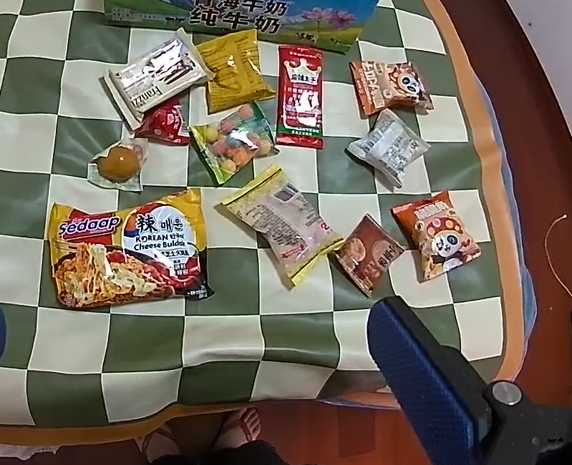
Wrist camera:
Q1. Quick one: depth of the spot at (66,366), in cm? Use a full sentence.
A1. Seen from the camera, the spot at (66,366) lies at a depth of 37.1 cm.

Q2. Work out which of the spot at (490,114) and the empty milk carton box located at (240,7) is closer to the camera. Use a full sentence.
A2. Between the empty milk carton box located at (240,7) and the spot at (490,114), the nearer to the camera turns out to be the empty milk carton box located at (240,7).

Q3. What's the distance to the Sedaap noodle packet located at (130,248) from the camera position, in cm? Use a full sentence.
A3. The Sedaap noodle packet located at (130,248) is at a depth of 40.9 cm.

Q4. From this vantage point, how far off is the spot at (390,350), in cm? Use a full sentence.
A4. In this image, the depth of the spot at (390,350) is roughly 11.9 cm.

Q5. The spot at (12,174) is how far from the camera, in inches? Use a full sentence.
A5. In this image, the depth of the spot at (12,174) is roughly 15.6 in.

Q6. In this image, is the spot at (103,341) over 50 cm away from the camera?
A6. No.

